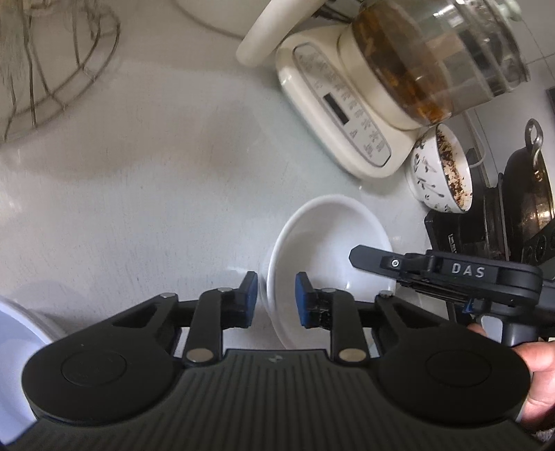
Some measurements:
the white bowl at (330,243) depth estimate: 20 cm
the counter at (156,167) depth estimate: 16 cm
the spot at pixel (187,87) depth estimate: 18 cm
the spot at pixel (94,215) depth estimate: 14 cm
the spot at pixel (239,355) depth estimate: 6 cm
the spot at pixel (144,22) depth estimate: 16 cm
